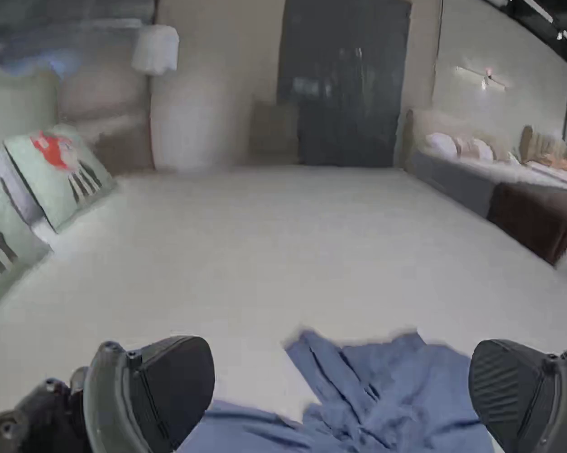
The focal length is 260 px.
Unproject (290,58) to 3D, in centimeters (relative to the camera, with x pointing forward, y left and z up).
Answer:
(233.5, 1.7, 174.8)

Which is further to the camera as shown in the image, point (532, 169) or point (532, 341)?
point (532, 169)

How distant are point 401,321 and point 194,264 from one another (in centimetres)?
44.0

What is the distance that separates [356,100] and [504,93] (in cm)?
245.6

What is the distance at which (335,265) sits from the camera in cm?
54.5

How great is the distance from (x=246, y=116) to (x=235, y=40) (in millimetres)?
842

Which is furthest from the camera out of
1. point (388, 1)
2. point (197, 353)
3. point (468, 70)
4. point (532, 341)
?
point (468, 70)

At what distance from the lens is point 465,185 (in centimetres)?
177.5

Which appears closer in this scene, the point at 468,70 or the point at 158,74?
the point at 158,74

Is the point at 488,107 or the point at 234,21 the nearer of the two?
the point at 234,21

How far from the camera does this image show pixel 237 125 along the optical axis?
256.5 cm

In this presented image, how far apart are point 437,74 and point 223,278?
339.3 centimetres

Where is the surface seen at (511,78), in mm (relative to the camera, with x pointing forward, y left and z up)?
(2342, -3280, 2306)

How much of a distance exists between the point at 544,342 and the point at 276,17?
308.7cm

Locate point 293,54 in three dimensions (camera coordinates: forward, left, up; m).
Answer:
(2.318, -0.012, 1.794)

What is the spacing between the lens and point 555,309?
0.31 metres

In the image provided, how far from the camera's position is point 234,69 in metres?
2.33

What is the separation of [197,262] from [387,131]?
2855mm

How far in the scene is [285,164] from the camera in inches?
73.58

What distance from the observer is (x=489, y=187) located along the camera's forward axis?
1.48 metres

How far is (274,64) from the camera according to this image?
2351 mm

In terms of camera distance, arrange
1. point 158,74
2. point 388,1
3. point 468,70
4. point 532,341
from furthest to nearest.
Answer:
point 468,70, point 388,1, point 158,74, point 532,341

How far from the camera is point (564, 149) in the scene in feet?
9.29
